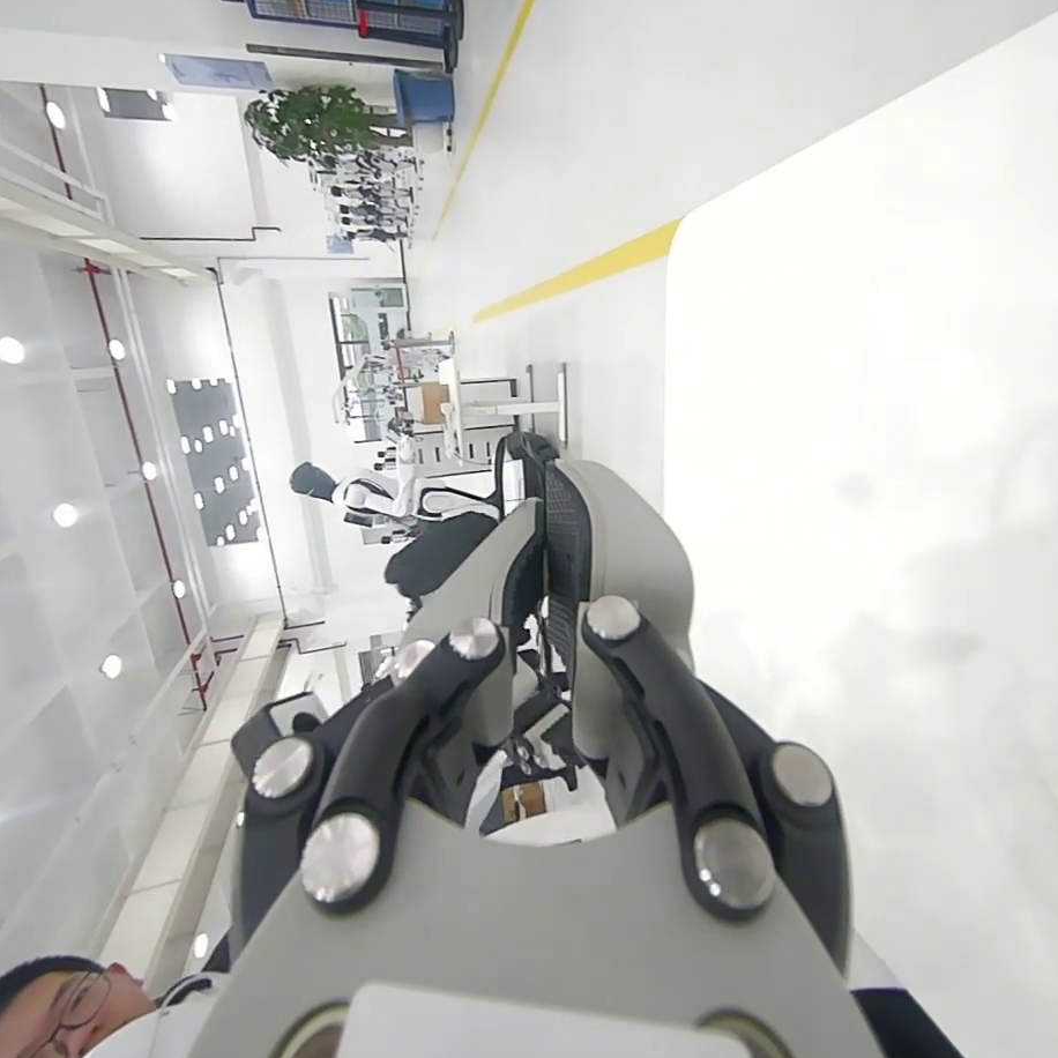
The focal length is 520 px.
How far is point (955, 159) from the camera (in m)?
0.28
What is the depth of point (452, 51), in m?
4.26
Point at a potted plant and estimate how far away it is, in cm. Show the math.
Position in the image: (320, 120)
Edge pixels: (251, 130), (379, 115)
Apparent size = √((379 - 251)² + (130 - 115)²) = 129 px
Real size ≈ 113.0 cm
Depth = focal length · real size / apparent size = 520 · 113.0 / 129 = 455.5 cm
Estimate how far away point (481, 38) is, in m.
3.59
